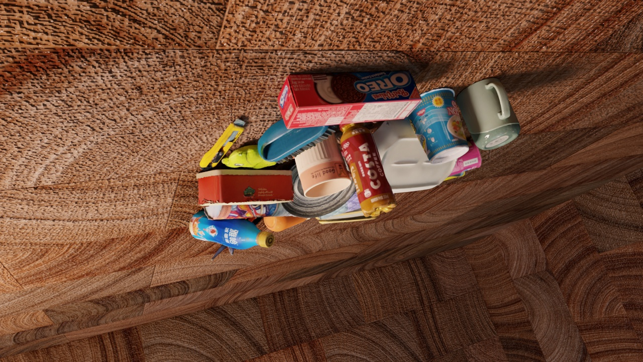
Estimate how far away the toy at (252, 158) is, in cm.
79.9
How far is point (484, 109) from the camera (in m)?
0.77
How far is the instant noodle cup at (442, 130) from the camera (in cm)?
81.4
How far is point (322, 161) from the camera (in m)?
0.76
